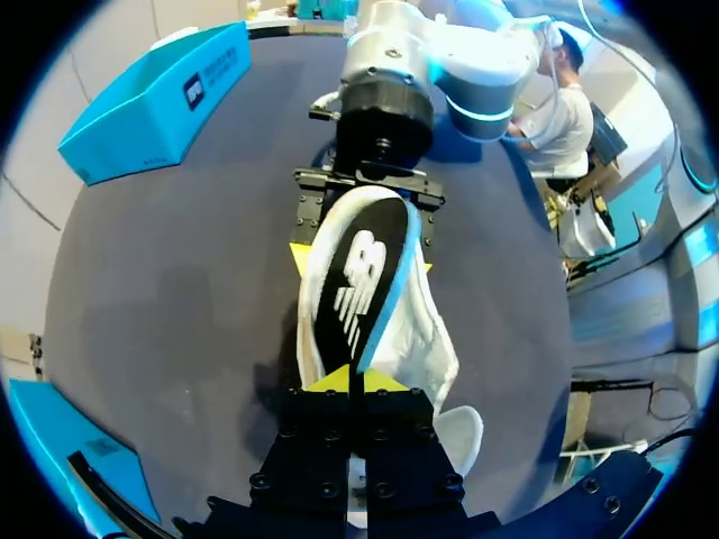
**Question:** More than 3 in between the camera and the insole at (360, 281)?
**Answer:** yep

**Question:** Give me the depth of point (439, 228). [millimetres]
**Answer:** 281 mm

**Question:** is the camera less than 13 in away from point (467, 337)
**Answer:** yep

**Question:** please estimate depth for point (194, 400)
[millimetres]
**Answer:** 175 mm

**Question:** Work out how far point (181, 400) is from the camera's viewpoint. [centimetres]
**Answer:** 17.1 cm

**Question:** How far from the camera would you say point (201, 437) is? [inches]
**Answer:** 6.4 in

